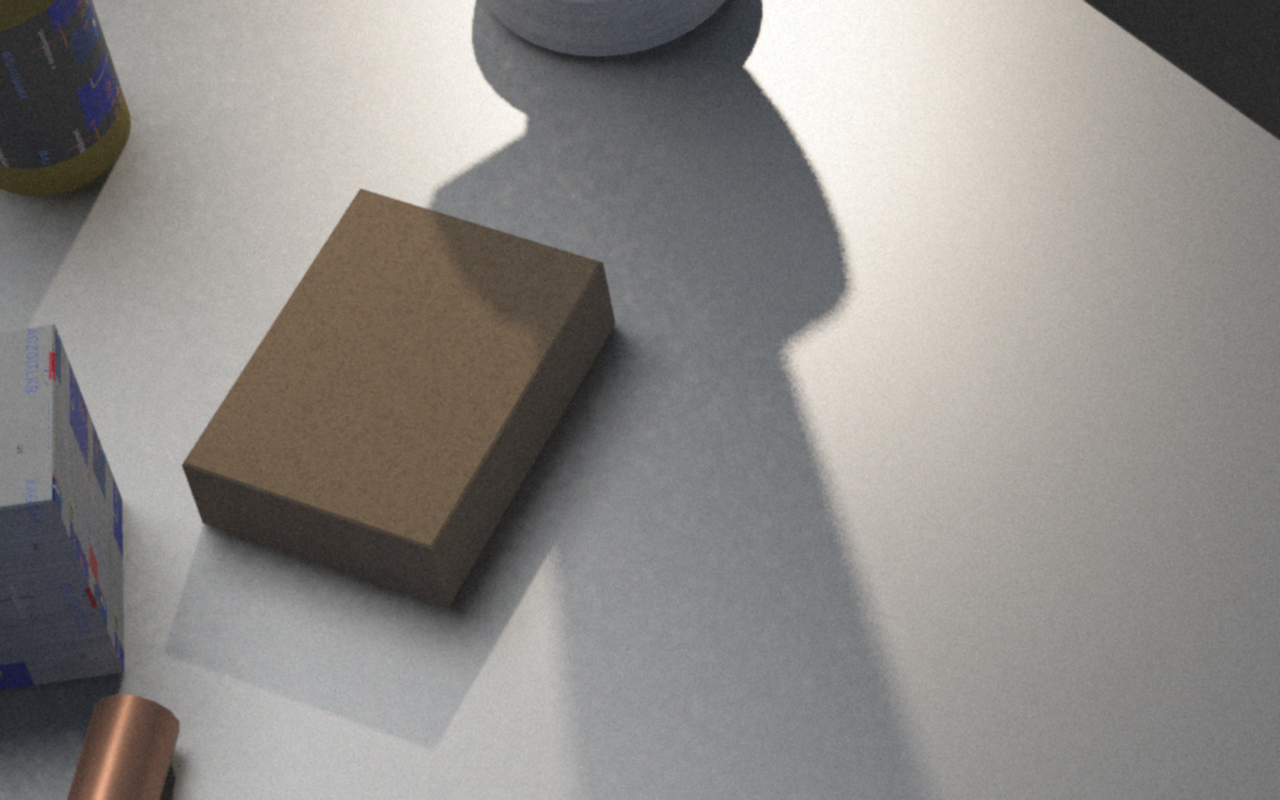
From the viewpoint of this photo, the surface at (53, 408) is 1.20 m away.
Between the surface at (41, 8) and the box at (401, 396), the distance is 0.18 m.
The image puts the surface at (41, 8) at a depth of 1.31 m.
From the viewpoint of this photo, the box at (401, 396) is 1.26 m away.
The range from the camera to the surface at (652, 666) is 1.23 m.
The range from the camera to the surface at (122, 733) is 1.20 m.
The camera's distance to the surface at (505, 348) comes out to 1.27 m.
